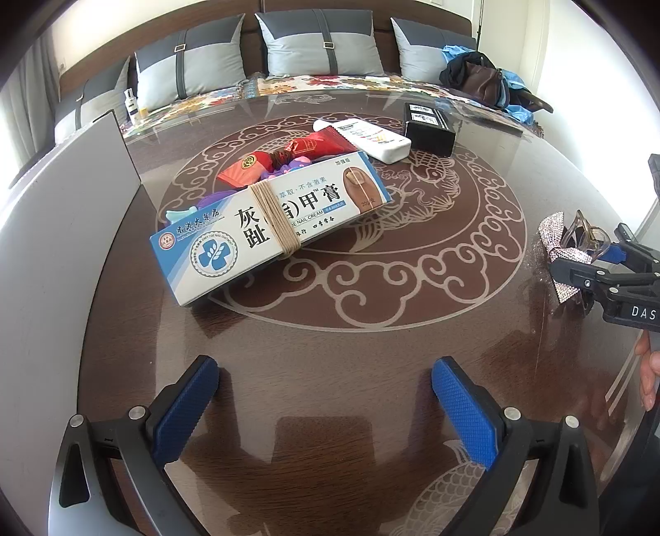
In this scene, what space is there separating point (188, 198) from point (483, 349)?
24.9cm

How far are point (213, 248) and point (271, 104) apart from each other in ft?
1.274

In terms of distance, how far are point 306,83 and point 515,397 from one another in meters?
1.051

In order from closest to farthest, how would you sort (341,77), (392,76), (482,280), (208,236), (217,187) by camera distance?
1. (208,236)
2. (482,280)
3. (217,187)
4. (341,77)
5. (392,76)

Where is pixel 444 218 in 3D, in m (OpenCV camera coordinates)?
(0.094, -0.052, 0.175)

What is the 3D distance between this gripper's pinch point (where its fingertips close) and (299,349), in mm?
16

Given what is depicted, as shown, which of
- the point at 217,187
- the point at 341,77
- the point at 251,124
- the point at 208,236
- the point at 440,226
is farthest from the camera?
the point at 341,77

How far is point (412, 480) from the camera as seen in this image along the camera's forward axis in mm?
82

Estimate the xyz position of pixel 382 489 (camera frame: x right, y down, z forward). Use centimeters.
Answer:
(2.5, 8.8, 8.1)

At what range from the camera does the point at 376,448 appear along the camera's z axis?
9.2 cm

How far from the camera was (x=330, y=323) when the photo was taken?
128 mm

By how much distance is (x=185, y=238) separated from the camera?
4.40 inches

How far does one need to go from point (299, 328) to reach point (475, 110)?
0.600 m

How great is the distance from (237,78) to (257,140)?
3.215ft

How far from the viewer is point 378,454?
0.091 m

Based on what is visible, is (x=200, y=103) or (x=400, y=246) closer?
(x=400, y=246)

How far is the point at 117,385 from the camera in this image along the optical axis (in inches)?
4.03

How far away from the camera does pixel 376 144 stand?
0.692ft

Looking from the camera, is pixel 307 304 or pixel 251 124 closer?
pixel 307 304

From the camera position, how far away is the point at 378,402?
0.105m

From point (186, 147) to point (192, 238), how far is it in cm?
25.0

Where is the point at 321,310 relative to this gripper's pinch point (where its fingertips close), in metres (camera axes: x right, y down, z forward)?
(-0.001, -0.022, 0.001)

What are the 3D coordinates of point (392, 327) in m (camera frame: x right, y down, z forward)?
(0.036, 0.021, 0.126)

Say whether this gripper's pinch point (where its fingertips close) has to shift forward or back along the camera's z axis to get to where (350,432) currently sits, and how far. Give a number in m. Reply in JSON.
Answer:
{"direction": "back", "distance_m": 0.033}

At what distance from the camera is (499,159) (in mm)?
258

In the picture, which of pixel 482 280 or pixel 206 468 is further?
pixel 482 280

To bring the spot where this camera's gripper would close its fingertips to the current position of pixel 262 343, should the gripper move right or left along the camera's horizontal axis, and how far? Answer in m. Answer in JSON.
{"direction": "left", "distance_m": 0.030}
